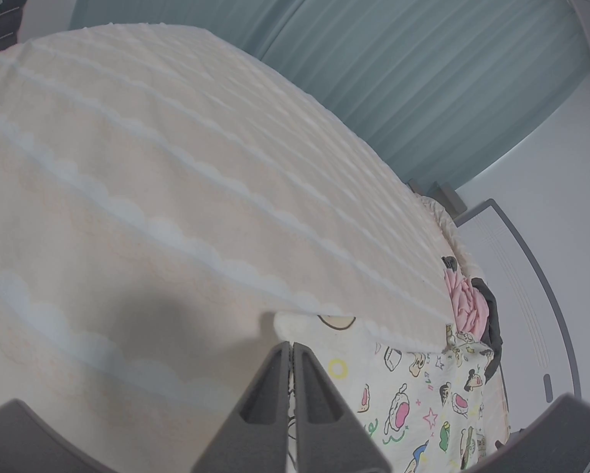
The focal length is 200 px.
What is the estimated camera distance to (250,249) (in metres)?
0.146

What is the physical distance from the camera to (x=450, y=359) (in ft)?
0.770

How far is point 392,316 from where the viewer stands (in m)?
0.223

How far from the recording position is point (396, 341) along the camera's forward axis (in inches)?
7.89

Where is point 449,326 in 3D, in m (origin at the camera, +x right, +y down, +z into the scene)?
(0.326, 0.186, 0.332)

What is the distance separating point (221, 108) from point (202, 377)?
0.302 m

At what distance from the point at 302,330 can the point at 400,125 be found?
142.4 cm

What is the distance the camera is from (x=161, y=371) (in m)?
0.071

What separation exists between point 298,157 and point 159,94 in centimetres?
20.7

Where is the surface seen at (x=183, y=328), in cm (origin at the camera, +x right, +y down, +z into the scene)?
(-5.8, 4.8, 9.0)

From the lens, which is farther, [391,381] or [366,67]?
[366,67]

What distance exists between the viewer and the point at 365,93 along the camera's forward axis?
3.241ft

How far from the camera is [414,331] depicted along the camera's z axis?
0.793 feet

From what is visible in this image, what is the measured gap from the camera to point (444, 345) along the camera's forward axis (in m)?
0.286

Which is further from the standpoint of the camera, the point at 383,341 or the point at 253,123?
the point at 253,123

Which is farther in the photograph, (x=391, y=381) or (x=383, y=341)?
(x=383, y=341)

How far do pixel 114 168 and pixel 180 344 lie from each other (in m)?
0.126

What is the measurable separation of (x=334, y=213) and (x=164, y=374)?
0.245 m

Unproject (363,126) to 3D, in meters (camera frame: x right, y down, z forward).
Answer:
(0.430, -0.695, 1.135)

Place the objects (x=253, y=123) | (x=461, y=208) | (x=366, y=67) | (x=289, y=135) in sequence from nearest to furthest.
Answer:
(x=253, y=123) < (x=289, y=135) < (x=366, y=67) < (x=461, y=208)

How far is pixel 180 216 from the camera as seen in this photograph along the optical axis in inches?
4.87

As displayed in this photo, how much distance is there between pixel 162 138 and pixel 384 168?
35.74 inches

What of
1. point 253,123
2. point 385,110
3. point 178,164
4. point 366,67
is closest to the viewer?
point 178,164
